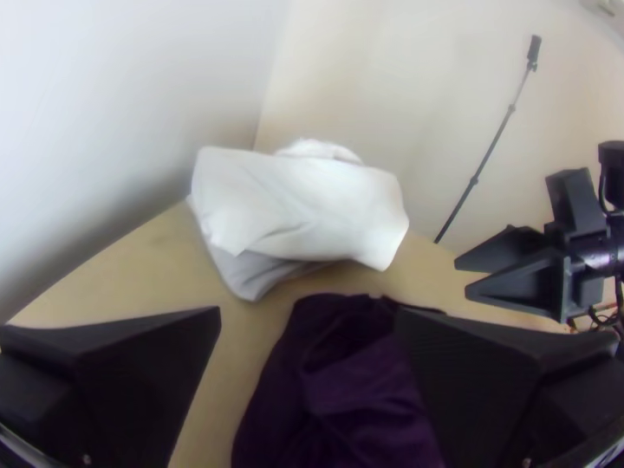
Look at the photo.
Operator: How far does the camera sit from the spot at column 512, row 172? [cm]
Robot: 107.4 cm
Operator: How far does the camera sit from the spot at column 268, row 227? [cm]
Robot: 32.4 cm
Operator: How far does the camera sit from the spot at column 76, row 235? [cm]
Robot: 42.1 cm
